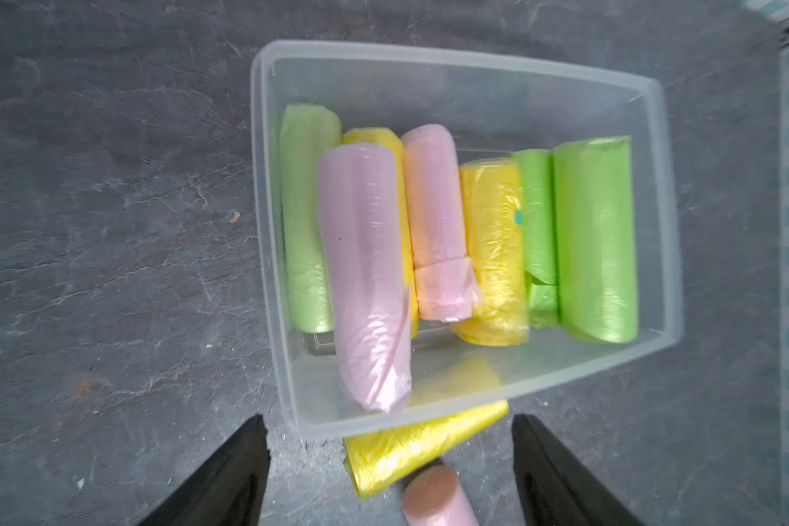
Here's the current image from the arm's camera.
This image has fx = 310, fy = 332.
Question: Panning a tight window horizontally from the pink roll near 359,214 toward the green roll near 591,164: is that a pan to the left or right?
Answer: right

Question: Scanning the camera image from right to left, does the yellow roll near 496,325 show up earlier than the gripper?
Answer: yes

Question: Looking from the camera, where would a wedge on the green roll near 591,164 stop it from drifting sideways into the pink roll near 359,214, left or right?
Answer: left

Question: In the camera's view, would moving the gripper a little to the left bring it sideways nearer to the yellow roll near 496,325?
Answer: no

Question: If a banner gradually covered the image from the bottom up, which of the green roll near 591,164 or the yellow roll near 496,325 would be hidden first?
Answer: the yellow roll

